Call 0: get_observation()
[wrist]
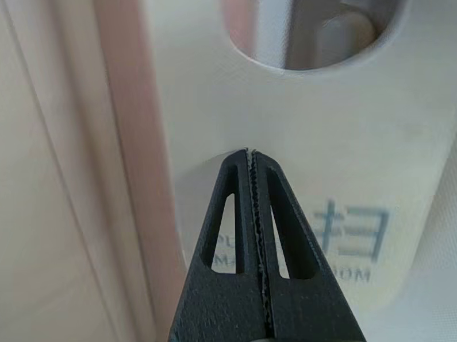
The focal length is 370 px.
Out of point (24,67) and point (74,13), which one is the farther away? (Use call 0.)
Point (74,13)
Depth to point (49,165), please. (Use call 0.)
About 477 millimeters
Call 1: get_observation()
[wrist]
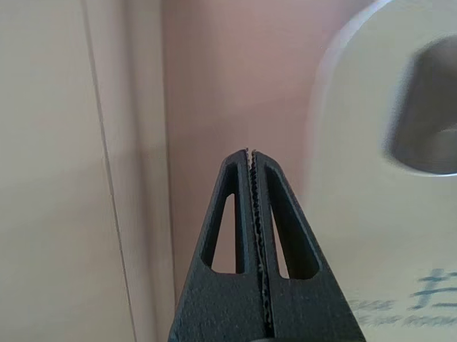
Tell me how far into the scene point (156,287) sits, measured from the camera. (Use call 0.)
About 799 millimeters
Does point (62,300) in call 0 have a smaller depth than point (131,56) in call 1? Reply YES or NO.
NO
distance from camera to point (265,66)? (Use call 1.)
About 347 millimeters
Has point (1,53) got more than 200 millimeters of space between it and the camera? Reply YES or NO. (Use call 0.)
YES
